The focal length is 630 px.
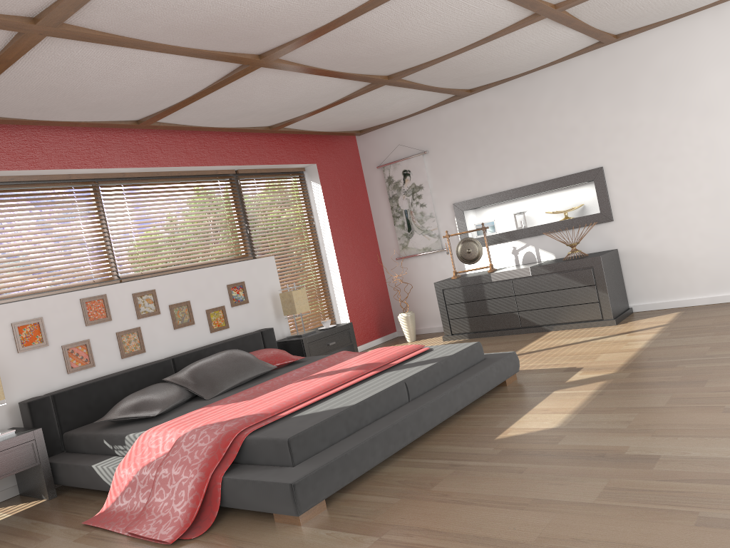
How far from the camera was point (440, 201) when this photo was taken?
6.89m

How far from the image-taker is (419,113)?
661 centimetres

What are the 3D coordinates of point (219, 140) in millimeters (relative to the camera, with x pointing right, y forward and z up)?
(-1340, 5839, 1235)

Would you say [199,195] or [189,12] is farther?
[199,195]

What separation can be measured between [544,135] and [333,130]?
211 cm

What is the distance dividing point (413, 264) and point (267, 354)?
9.10 feet

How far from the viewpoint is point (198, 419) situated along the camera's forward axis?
3.47 metres

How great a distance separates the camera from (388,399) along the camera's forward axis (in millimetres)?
3347

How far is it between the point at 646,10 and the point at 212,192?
3.88m

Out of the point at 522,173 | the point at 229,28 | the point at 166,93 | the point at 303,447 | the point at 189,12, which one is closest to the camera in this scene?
the point at 303,447

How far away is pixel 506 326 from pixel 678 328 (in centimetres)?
162

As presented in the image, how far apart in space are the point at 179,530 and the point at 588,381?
2466 mm

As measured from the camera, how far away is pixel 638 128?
5581 millimetres

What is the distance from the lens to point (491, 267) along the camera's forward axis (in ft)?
20.6

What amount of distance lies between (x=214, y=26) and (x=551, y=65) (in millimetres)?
3570

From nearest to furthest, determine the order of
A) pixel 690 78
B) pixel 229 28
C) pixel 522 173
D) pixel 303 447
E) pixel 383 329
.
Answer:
pixel 303 447 → pixel 229 28 → pixel 690 78 → pixel 522 173 → pixel 383 329

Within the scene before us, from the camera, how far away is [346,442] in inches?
116

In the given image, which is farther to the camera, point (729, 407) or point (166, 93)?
point (166, 93)

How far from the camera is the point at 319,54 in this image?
4.10 metres

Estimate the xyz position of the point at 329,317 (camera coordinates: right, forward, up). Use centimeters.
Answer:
(-38, 690, -47)

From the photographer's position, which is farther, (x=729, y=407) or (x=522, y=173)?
(x=522, y=173)

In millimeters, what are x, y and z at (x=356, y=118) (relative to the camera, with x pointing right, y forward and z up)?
(-79, 6066, 1488)

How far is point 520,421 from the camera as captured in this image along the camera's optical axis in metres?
3.34
